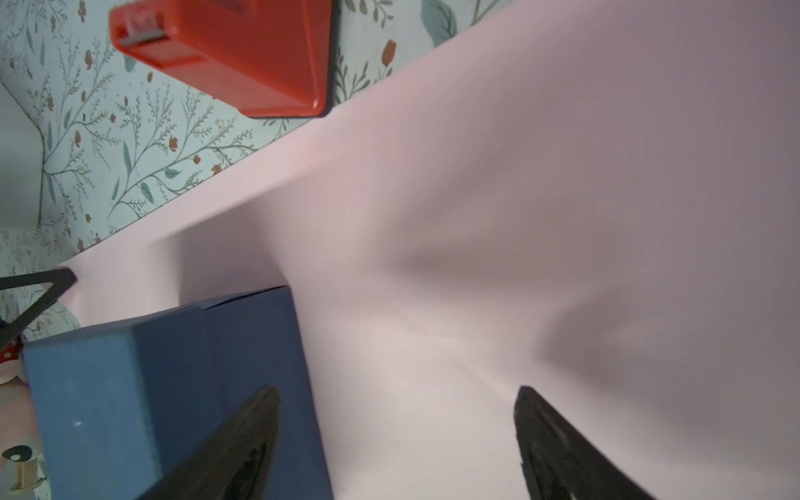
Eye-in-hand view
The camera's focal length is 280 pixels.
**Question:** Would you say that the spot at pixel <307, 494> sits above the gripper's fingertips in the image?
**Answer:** no

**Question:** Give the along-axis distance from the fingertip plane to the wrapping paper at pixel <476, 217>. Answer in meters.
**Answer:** 0.05 meters

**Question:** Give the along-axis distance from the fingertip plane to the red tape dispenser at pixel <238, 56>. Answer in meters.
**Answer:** 0.06 meters

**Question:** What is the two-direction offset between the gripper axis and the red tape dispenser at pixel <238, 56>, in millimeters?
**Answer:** left 59 millimeters, up 100 millimeters

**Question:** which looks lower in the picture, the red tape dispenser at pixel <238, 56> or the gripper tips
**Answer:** the gripper tips

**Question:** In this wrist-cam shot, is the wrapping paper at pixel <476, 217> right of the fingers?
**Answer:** yes

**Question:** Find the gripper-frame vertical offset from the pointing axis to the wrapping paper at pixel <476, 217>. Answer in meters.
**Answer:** up 0.04 meters

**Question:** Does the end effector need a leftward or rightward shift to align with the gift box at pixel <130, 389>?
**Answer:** left

